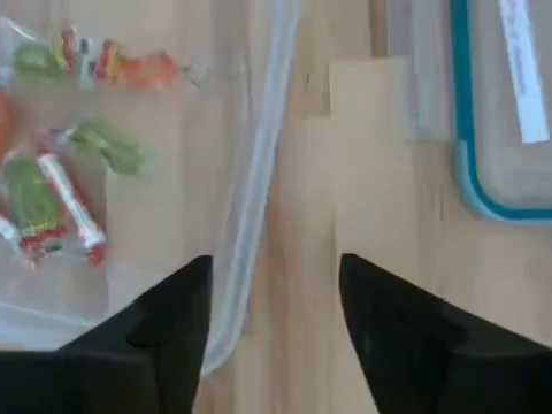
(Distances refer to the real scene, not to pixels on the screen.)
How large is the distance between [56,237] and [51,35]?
127 millimetres

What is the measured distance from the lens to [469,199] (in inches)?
8.06

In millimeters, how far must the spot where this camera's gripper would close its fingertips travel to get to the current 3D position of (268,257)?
98

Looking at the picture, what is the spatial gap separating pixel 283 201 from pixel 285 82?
6.8 cm

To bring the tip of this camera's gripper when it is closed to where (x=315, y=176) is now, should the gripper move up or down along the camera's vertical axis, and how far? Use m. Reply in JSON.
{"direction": "up", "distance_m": 0.035}

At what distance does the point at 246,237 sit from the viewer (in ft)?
0.682

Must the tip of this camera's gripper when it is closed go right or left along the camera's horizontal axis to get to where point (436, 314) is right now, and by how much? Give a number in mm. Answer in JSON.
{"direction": "right", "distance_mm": 29}

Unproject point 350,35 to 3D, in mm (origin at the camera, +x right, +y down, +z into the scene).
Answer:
(41, -97, 213)

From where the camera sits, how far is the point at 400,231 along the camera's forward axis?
0.205 metres

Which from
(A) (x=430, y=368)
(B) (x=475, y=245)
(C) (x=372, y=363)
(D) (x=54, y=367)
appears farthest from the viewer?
(B) (x=475, y=245)

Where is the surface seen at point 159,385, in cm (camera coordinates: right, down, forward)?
(-1.9, 2.9, 5.8)

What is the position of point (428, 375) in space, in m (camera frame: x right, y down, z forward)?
(0.026, 0.029, 0.067)

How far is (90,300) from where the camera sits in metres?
0.208

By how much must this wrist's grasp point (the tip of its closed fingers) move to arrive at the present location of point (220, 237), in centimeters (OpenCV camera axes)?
(-3.3, -0.1, 9.9)

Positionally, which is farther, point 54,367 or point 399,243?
point 399,243

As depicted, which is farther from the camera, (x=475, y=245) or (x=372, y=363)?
(x=475, y=245)

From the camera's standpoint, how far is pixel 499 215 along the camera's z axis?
0.666 ft

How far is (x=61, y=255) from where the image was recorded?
0.210m

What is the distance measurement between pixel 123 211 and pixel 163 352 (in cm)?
16.9

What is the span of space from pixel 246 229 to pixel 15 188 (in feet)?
0.477

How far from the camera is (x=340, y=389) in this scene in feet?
0.660

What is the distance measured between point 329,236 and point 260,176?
0.050 m

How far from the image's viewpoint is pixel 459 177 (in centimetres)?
20.6

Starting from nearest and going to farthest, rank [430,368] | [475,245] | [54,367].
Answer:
[54,367] < [430,368] < [475,245]

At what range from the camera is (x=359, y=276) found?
92mm

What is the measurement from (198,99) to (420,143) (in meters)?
0.126
